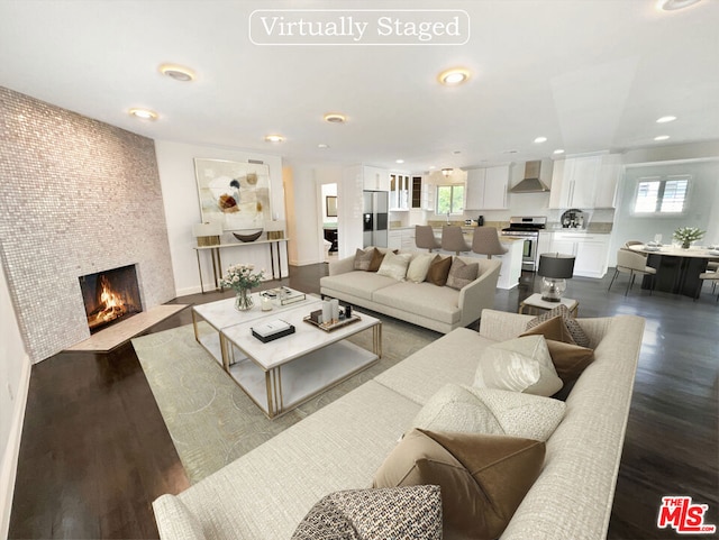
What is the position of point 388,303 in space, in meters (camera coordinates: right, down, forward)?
(0.34, 0.39, 3.35)

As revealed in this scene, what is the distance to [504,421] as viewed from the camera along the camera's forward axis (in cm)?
92

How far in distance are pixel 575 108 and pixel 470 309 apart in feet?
7.66

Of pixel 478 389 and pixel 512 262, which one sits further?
pixel 512 262

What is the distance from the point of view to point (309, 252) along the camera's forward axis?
7176 millimetres

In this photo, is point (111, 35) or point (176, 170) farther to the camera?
point (176, 170)

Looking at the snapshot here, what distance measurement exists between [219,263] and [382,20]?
4.46m

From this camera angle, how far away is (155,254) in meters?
4.17

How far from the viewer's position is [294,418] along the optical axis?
1928 millimetres

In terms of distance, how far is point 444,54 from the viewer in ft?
6.28

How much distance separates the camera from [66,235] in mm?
2920

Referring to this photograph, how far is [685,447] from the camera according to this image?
1.65 meters

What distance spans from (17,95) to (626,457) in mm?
5180

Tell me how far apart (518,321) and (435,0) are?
196 cm

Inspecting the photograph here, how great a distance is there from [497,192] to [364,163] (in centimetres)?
320

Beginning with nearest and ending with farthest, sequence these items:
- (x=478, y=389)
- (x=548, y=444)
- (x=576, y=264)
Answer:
(x=548, y=444) → (x=478, y=389) → (x=576, y=264)

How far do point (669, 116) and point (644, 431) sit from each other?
11.7 ft

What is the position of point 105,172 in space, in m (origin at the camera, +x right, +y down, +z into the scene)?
(-2.98, -1.14, 3.35)

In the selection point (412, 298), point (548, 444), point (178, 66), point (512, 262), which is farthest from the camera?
point (512, 262)

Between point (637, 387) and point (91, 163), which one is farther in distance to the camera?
point (91, 163)

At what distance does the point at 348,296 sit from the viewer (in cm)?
387

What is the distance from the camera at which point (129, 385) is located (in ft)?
7.56

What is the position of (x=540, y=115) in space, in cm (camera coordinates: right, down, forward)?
(199, -170, 313)
